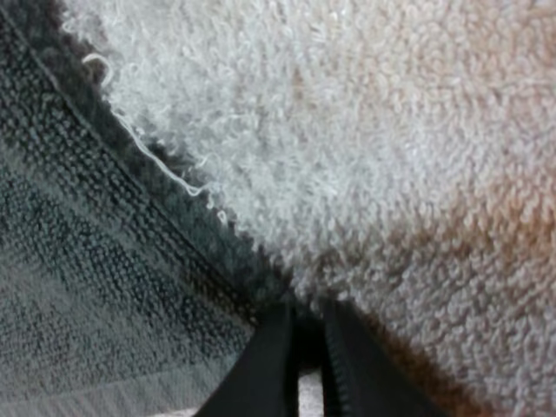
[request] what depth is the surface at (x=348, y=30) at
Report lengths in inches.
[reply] About 4.1 inches.
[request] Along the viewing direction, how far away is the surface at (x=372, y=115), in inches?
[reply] About 4.3 inches from the camera.
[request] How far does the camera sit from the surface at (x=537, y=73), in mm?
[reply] It's roughly 89 millimeters from the lens.
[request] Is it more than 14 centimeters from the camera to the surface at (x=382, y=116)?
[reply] No
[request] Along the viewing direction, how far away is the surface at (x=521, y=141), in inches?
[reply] Maybe 3.8 inches.
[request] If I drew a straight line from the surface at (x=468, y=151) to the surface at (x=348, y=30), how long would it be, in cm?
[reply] Close to 3.3 centimeters.
